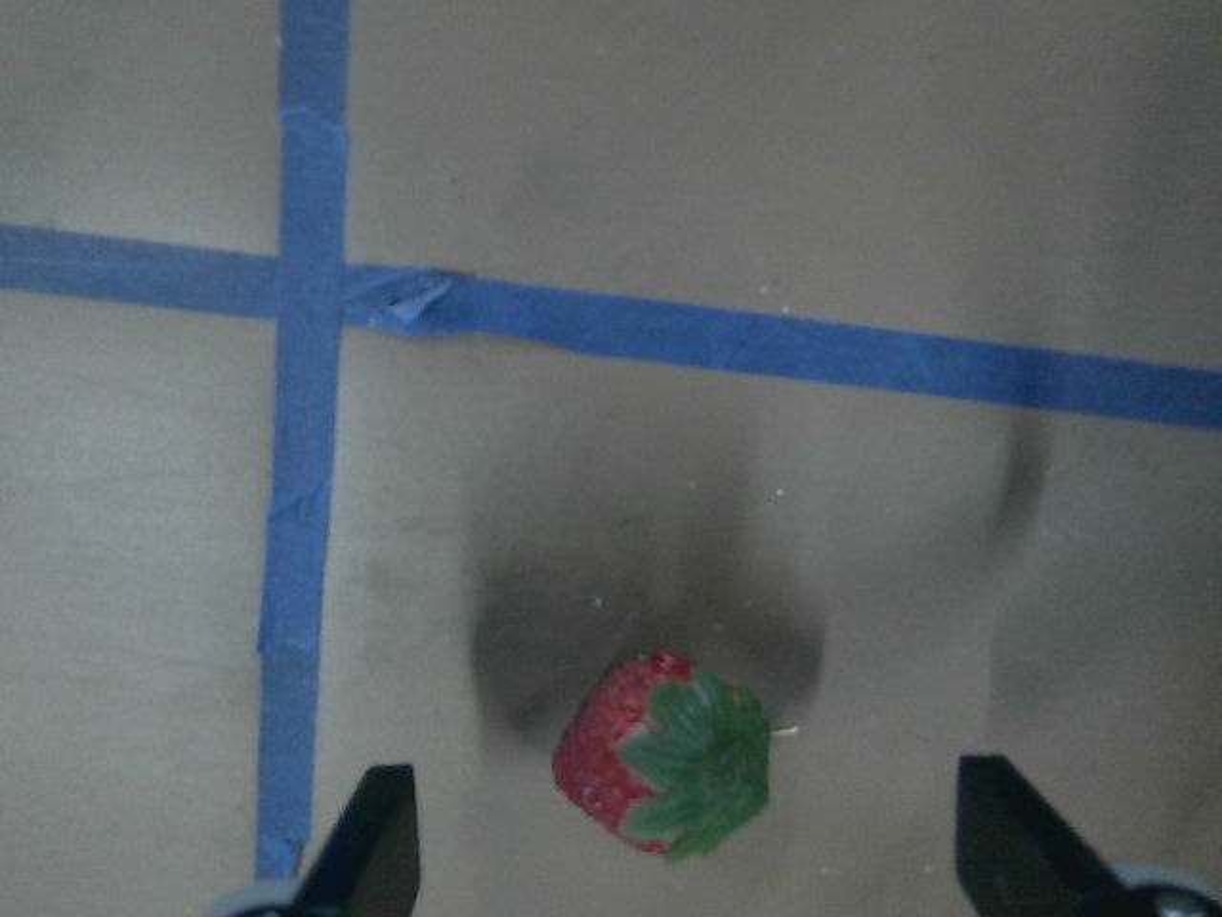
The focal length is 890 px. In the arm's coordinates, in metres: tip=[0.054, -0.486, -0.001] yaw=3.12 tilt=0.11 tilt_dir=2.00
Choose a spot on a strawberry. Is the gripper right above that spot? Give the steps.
Strawberry: at (659, 759)
Going straight down, the gripper lands at: (681, 780)
Offset right in the picture ~ -0.005 m
Offset up in the picture ~ 0.018 m
Picture right, in the arm's axes = (cos(yaw), sin(yaw)) = (cos(3.12), sin(3.12)) = (-1.000, 0.022)
Picture up, in the arm's axes = (-sin(yaw), cos(yaw)) = (-0.022, -1.000)
Move = offset right * picture right + offset up * picture up = -0.005 * (-1.000, 0.022) + 0.018 * (-0.022, -1.000) = (0.005, -0.018) m
Target = tip + move = (0.054, -0.486) + (0.005, -0.018) = (0.059, -0.504) m
Length of the move = sqrt(0.005**2 + (-0.018)**2) = 0.019 m
Lined up (within 0.02 m)? 0.019 < 0.02, so yes
